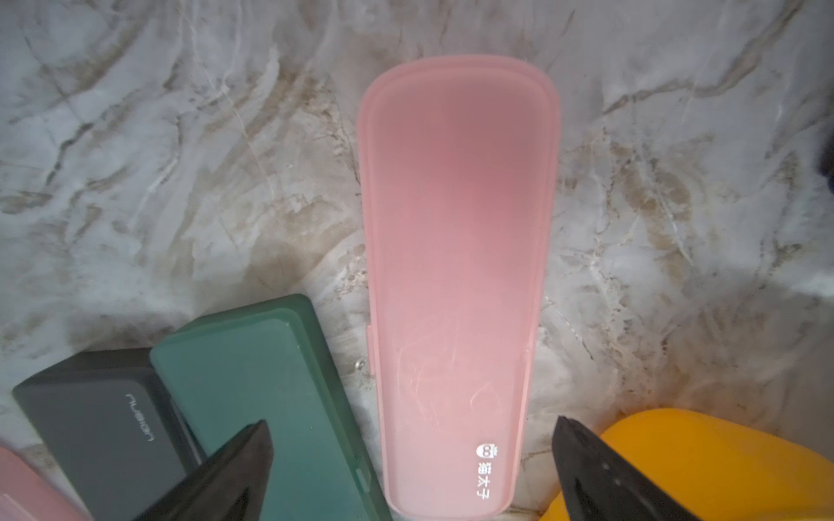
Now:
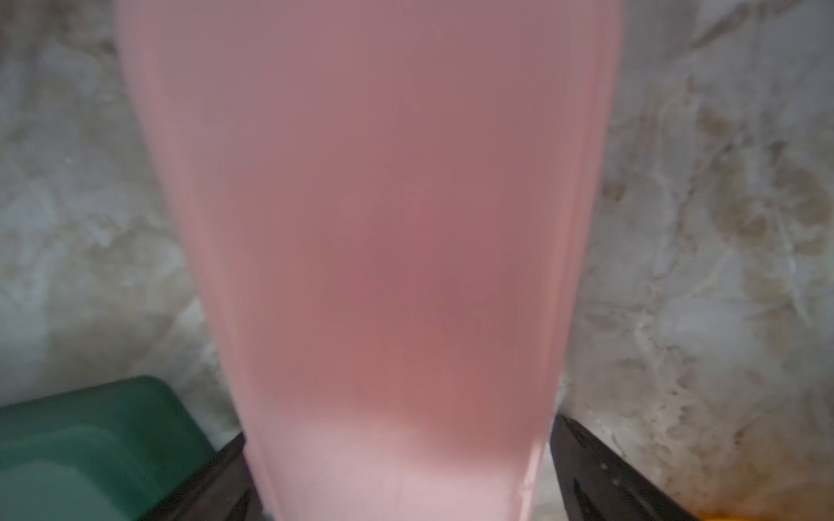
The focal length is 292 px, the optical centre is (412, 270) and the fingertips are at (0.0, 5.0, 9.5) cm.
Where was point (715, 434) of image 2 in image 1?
[648, 342]
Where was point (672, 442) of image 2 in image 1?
[622, 347]
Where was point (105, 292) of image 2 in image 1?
[289, 239]
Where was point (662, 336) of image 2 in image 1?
[606, 270]
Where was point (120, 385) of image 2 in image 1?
[285, 298]
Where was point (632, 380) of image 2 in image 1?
[591, 300]
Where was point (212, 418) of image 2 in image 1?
[332, 324]
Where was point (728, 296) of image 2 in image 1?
[641, 245]
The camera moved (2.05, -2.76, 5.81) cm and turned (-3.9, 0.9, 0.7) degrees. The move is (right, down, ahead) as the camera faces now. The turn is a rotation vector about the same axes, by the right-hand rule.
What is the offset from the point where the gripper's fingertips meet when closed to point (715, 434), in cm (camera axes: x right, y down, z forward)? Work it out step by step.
Match in image 1: (648, 342)
Lens distortion: small
With the camera's turn undone = (648, 342) rotated by (3.9, -0.9, -0.7) degrees = (638, 318)
Disparity in y = 318 − 434 = -116 px
Pixels from centre = 318 − 270 = 48 px
Depth = (focal length × move down − pixels from centre × move ahead) ÷ disparity = (292 × (-2.76) − 48 × 5.81) ÷ (-116) = (-805.92 − 278.88) ÷ (-116) = -1084.8 ÷ (-116) = 9.4 cm
Right of the camera ≈ 9.8 cm
Down from the camera ≈ 4.9 cm
From the fingertips = (right, down, depth) − fingertips = (9.8, 4.9, 9.4) − (0.0, 5.0, 9.5) = (9.8, -0.1, -0.1) cm
Between the fingers? no
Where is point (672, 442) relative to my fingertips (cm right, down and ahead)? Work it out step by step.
Match in image 1: (622, 347)
Lens distortion: small
With the camera's turn undone = (622, 347) rotated by (3.9, -0.9, -0.7) degrees = (613, 323)
Disparity in y = 323 − 442 = -119 px
Pixels from centre = 323 − 270 = 53 px
Depth = (focal length × move down − pixels from centre × move ahead) ÷ disparity = (292 × (-2.76) − 53 × 5.81) ÷ (-119) = (-805.92 − 307.93) ÷ (-119) = -1113.85 ÷ (-119) = 9.4 cm
Right of the camera ≈ 8.4 cm
Down from the camera ≈ 5.1 cm
From the fingertips = (right, down, depth) − fingertips = (8.4, 5.1, 9.4) − (0.0, 5.0, 9.5) = (8.4, 0.1, -0.1) cm
Between the fingers? no
